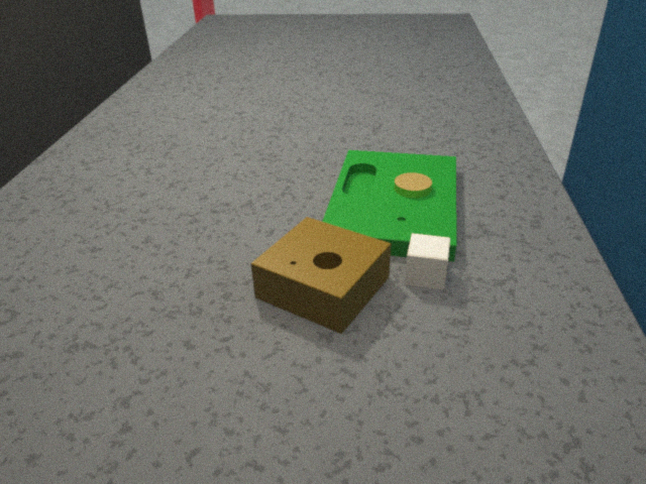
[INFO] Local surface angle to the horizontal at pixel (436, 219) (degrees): 0
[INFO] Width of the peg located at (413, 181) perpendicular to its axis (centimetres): 3.5
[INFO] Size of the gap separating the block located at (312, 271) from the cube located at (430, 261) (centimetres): 1.3
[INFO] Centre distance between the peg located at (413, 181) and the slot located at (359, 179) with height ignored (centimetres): 5.4
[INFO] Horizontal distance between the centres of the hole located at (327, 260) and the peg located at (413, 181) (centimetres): 15.6
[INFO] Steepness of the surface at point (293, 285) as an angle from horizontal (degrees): 89
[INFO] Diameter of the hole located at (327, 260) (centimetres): 2.2
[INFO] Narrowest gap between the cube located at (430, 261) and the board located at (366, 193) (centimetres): 0.7
